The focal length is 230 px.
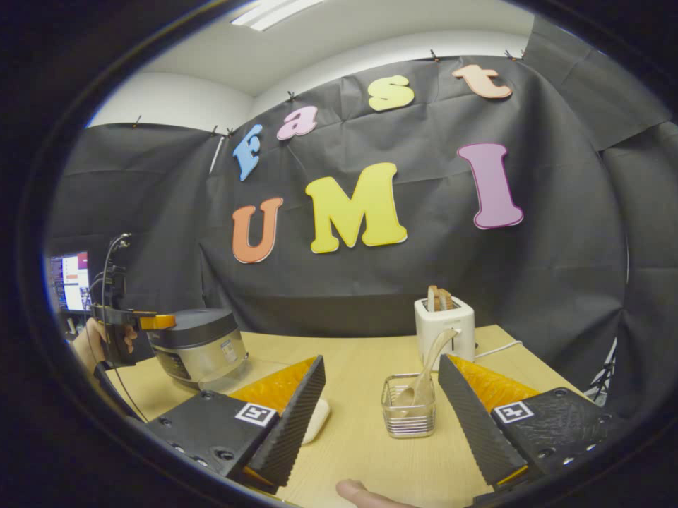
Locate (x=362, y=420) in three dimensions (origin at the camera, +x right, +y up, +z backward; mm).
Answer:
(26, -315, -292)

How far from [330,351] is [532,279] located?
2.231 feet

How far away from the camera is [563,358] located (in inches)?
15.37

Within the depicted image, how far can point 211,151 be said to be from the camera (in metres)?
1.265

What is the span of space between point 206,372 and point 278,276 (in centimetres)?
56.3

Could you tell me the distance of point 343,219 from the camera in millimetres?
800

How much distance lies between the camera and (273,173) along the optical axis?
1.013 meters

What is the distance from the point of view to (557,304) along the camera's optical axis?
1.471ft

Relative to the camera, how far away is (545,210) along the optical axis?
1.573 ft

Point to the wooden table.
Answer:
[359, 451]

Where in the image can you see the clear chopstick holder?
(409,413)

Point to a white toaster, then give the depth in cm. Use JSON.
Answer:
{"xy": [444, 320], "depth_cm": 42.5}

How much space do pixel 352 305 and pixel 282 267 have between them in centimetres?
33.7

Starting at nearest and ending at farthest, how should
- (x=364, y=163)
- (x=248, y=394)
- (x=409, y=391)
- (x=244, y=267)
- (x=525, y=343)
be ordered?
(x=248, y=394) < (x=409, y=391) < (x=525, y=343) < (x=364, y=163) < (x=244, y=267)

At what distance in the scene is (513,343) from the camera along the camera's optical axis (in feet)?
1.422

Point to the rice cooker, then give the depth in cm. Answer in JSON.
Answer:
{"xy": [201, 346], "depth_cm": 39.7}

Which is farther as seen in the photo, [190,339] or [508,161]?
[508,161]

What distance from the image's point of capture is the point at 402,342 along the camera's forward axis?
652 millimetres

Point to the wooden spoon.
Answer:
[429, 363]

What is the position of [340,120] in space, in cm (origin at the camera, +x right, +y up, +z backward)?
(-1.9, 66.2, -86.0)

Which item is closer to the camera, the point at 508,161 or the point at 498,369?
the point at 498,369

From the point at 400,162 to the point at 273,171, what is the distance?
1.985 feet
